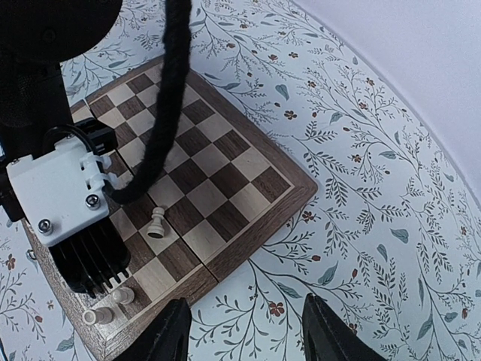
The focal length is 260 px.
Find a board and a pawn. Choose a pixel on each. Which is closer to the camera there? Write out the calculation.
Board: at (228, 188), depth ≈ 25.4 cm
Pawn: at (155, 231), depth ≈ 21.4 cm
Depths: 21.4 < 25.4
Closer: pawn
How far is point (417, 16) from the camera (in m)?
0.30
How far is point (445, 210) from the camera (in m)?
0.30
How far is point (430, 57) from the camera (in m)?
0.33
